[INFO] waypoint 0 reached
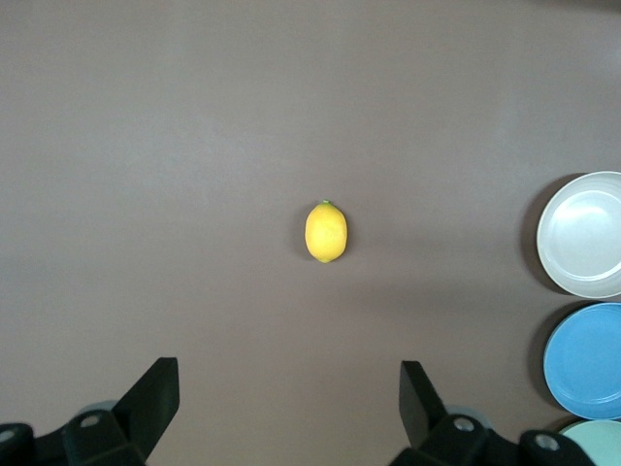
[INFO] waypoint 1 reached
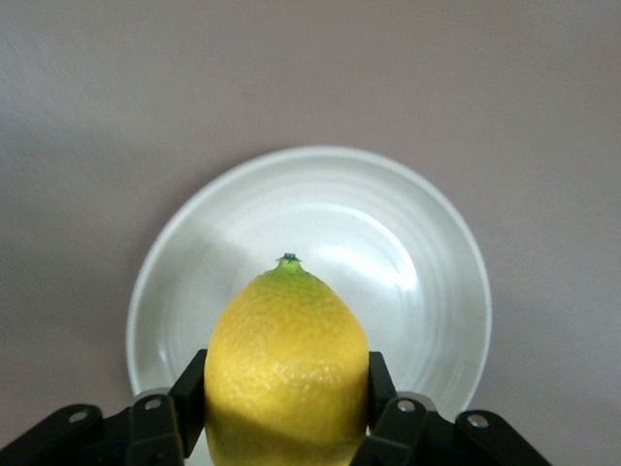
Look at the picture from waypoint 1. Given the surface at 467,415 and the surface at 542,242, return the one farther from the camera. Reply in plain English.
From the camera's viewpoint, the farther of the surface at 467,415 and the surface at 542,242 is the surface at 542,242.
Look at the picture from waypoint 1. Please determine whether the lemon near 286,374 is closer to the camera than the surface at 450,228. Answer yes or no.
yes
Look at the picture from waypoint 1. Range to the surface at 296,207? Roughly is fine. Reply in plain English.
The estimated depth of the surface at 296,207 from the camera is 20 cm.
